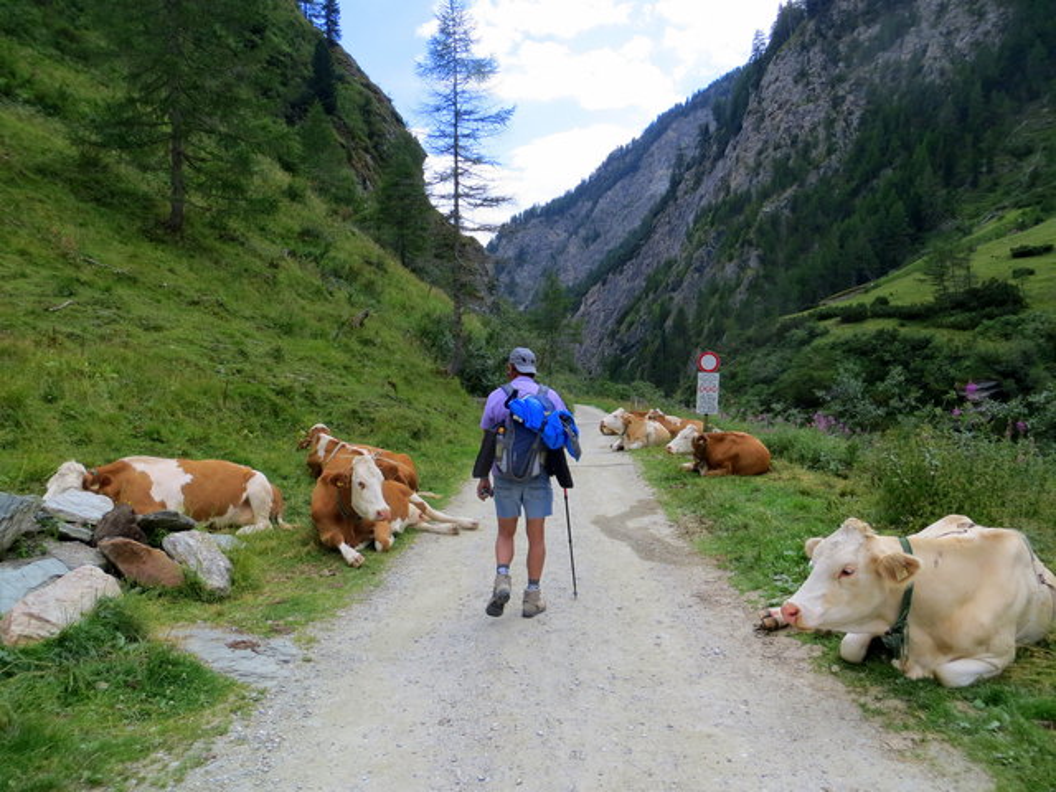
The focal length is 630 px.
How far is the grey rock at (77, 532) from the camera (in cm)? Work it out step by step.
Edge pixels: (57, 528), (92, 536)
Actual size ≈ 31.5 cm
Size in pixels = √((92 - 57)² + (536 - 528)²) = 36 px
Depth = focal length · actual size / size in pixels = 630 · 31.5 / 36 = 551.2 cm
